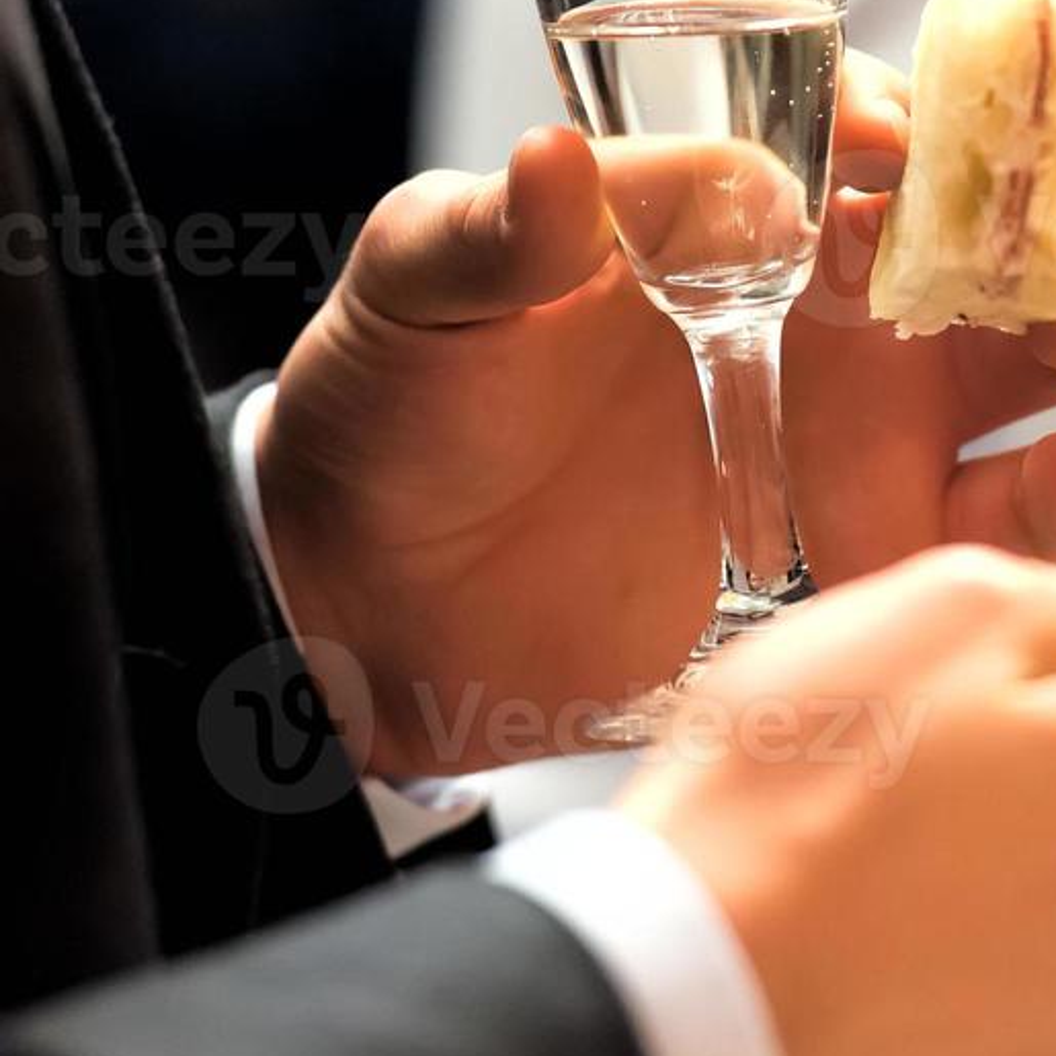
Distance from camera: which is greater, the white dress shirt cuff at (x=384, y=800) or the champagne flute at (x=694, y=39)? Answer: The white dress shirt cuff
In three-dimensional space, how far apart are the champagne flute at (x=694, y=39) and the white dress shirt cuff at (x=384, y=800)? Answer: Approximately 221 mm
